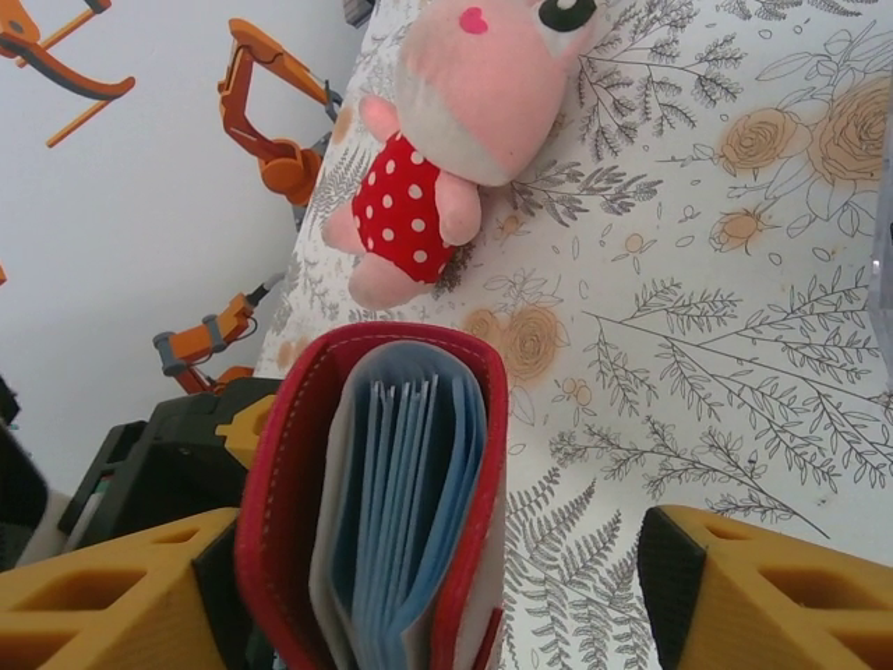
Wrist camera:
Consider two claims. First: the pink plush toy at (482, 63) is farther from the lens than the wallet at (370, 536). Second: the wallet at (370, 536) is farther from the lens than the pink plush toy at (482, 63). Which one is wrong, the second claim or the first claim?
[1] the second claim
[2] the first claim
[1]

Were both items moved onto the same ray from the camera without changing their distances, which would be the occluder, the wallet at (370, 536) or the pink plush toy at (482, 63)?
[1] the pink plush toy
[2] the wallet
[2]

The card holder at (283, 503) would fall on which page of a book spread, right or left, if the image is printed mirrored?
[1] left
[2] right
[2]

